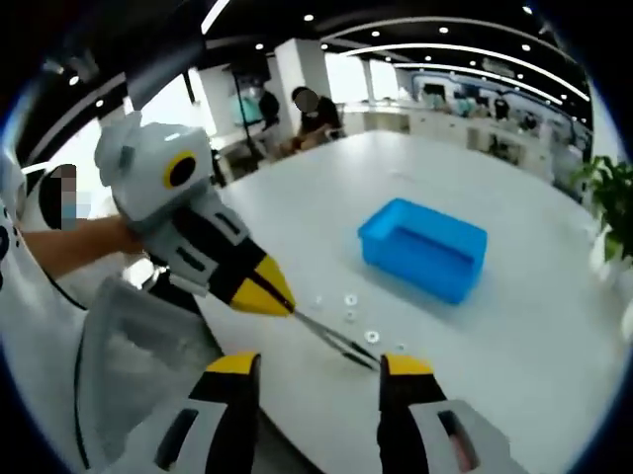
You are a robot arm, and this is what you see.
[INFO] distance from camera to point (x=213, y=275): 14.3 cm
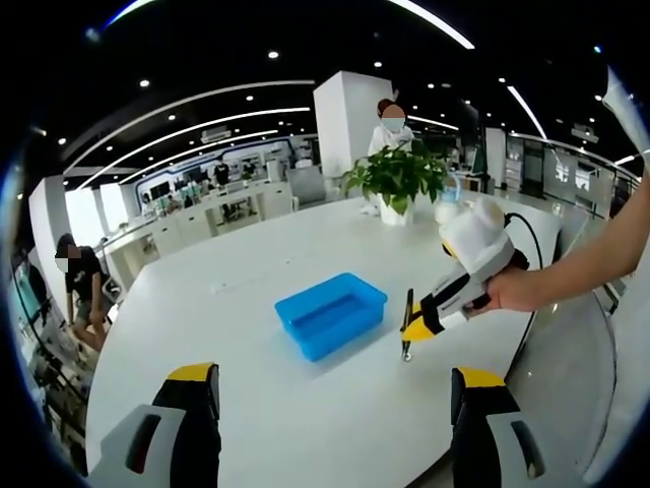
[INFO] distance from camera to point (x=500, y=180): 441.1 cm
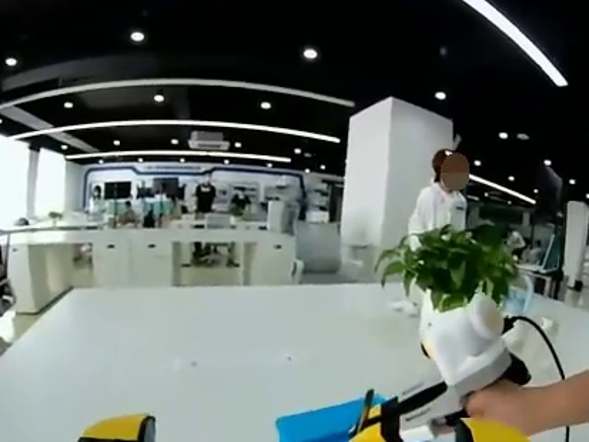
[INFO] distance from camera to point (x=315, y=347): 64.5 cm
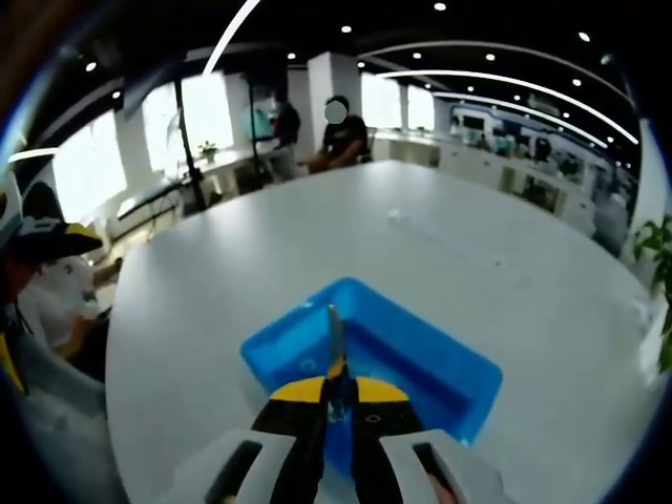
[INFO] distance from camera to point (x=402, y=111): 427.9 cm
